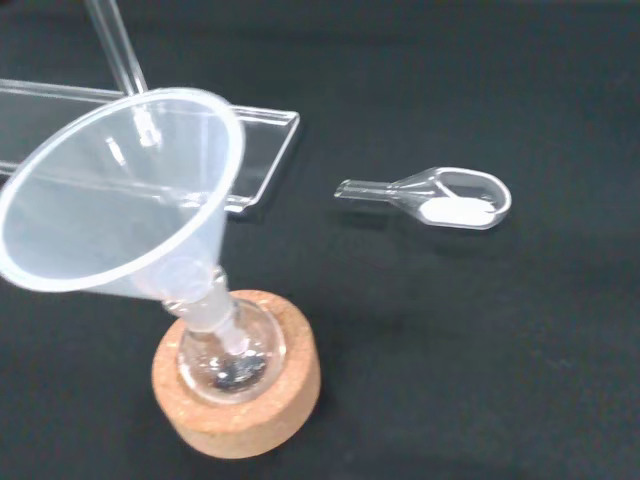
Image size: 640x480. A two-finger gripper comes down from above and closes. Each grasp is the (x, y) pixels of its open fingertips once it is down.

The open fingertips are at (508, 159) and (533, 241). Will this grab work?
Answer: No

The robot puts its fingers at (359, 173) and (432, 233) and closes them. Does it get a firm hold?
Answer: No

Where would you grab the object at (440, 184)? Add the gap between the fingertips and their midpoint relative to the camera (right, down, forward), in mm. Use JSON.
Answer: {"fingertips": [[419, 242], [432, 164]], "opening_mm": 68, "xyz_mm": [65, -25, 383]}

